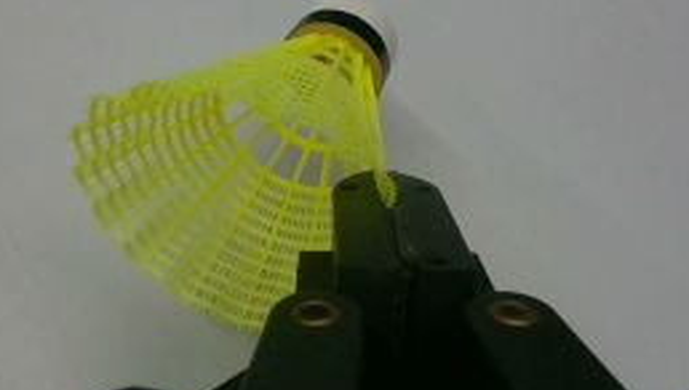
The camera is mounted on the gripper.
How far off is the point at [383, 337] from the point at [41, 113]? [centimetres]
13.6
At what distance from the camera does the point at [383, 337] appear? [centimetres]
8.1
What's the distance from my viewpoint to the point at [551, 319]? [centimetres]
7.3
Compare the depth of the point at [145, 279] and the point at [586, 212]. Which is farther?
point at [586, 212]
